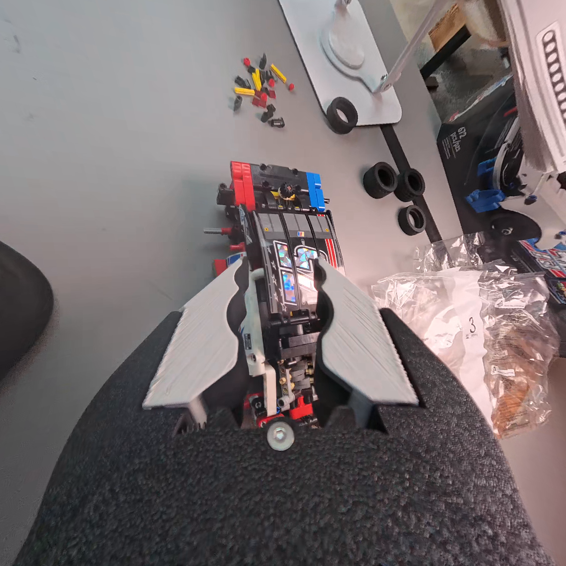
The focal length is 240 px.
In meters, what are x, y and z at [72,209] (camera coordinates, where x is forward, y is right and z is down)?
(0.187, -0.166, -0.058)

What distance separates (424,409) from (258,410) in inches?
5.96

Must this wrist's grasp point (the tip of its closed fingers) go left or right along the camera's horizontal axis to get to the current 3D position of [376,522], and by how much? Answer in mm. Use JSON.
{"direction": "right", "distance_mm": 16}

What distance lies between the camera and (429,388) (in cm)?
6.6

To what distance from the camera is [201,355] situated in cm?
7.5

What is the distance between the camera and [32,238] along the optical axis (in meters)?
0.174

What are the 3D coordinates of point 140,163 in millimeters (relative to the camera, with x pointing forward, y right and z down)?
(213, -128, -108)

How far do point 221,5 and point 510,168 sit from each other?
1.420 feet

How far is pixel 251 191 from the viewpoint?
0.200m

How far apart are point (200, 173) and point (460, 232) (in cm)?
42.5

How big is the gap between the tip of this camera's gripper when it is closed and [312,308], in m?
0.048

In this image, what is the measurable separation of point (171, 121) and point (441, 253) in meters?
0.382

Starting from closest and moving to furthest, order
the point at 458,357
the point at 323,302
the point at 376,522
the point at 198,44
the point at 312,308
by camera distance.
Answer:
the point at 376,522 < the point at 323,302 < the point at 312,308 < the point at 198,44 < the point at 458,357

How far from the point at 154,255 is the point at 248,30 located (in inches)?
11.86

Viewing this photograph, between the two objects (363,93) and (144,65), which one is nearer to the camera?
(144,65)

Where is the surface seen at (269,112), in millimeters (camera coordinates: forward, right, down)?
(274, -15, -197)

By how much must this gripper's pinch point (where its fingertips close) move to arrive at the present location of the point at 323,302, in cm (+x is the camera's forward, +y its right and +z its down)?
(-5.1, 1.8, 2.3)

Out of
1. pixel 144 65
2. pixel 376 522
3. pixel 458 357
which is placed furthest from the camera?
pixel 458 357

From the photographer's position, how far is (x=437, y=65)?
5.132ft

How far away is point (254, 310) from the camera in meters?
0.176

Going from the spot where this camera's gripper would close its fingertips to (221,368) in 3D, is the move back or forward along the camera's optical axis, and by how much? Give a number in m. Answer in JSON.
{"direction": "back", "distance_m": 0.082}

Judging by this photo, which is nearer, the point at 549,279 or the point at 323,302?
the point at 323,302

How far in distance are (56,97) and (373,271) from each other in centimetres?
35.2

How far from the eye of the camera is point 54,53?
0.652 feet

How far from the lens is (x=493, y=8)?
0.196 metres

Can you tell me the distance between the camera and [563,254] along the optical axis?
30.9 centimetres
